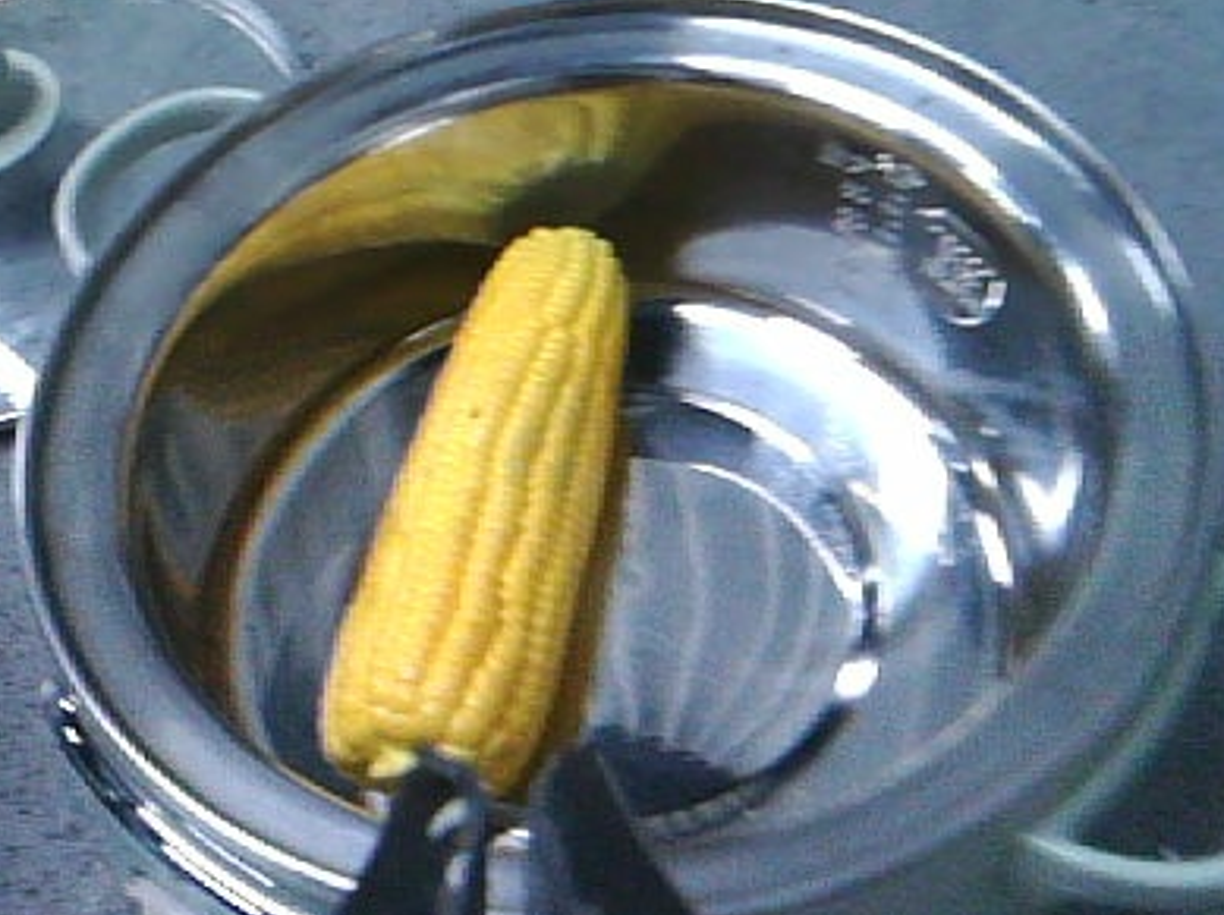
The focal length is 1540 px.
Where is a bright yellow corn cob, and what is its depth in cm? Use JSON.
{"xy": [454, 633], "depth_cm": 32.6}
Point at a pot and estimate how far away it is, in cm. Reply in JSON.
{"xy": [923, 586], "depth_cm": 38.2}
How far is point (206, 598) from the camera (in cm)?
38.5
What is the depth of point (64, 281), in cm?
54.3
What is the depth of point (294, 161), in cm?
37.8
